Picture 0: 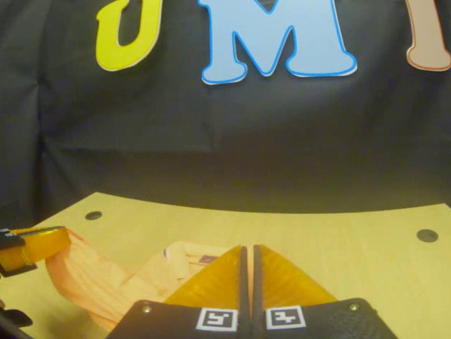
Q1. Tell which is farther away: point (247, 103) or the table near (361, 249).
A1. Point (247, 103)

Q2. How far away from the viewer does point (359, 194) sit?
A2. 18.5in

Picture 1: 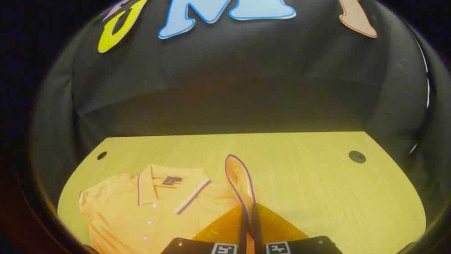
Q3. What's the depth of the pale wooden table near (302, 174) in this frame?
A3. 9.8in

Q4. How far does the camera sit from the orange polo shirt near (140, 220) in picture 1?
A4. 6.7in

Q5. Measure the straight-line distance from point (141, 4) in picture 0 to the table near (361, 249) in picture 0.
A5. 34.1in

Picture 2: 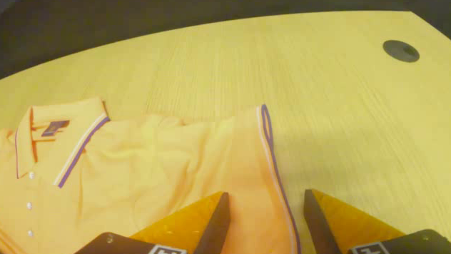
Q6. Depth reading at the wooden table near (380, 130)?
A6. 6.7in

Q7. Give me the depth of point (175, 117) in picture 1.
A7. 17.0in

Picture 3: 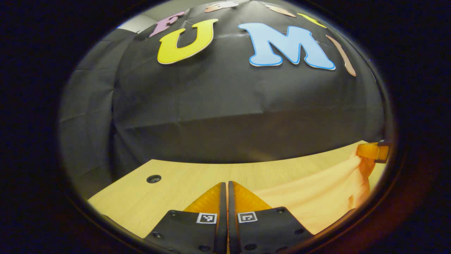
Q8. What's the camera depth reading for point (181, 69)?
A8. 14.0in

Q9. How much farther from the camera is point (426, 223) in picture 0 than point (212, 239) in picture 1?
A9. 11.6in

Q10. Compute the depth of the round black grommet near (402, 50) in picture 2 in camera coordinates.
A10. 8.8in

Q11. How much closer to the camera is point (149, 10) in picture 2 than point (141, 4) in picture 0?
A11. 5.8in

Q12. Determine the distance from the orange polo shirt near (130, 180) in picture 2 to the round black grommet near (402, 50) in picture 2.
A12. 14.2in

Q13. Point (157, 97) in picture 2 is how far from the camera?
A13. 9.5in

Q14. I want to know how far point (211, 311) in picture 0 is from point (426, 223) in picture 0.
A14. 21.8in

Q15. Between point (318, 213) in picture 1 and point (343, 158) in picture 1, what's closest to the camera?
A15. Point (318, 213) in picture 1

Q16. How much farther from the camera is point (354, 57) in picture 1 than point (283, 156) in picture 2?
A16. 2.4in

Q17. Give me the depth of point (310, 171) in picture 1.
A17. 9.9in

